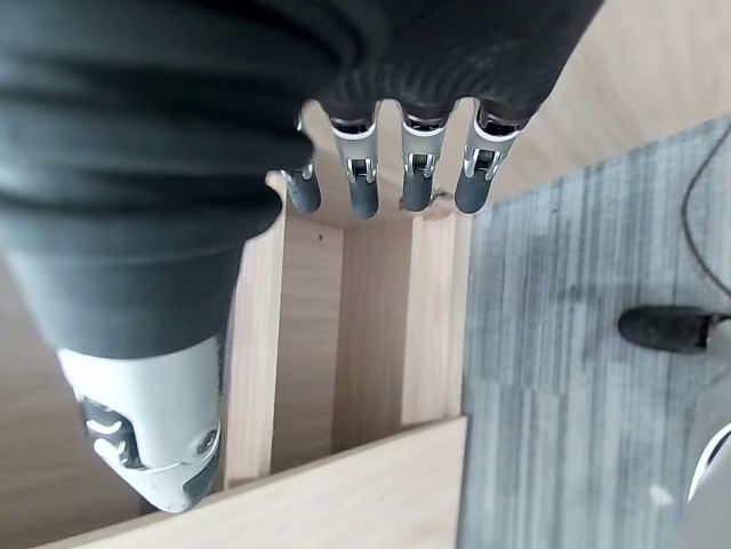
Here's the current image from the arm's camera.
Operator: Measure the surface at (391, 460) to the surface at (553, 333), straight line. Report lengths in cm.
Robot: Close to 36.0 centimetres.
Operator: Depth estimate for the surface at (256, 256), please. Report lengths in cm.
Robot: Maybe 49.3 centimetres.
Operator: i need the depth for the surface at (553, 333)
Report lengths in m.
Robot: The depth is 0.646 metres.
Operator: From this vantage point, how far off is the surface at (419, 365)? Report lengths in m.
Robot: About 0.753 metres.
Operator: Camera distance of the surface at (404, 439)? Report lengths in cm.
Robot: The depth is 62.1 centimetres.
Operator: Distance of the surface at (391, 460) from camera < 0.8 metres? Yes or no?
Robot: Yes.
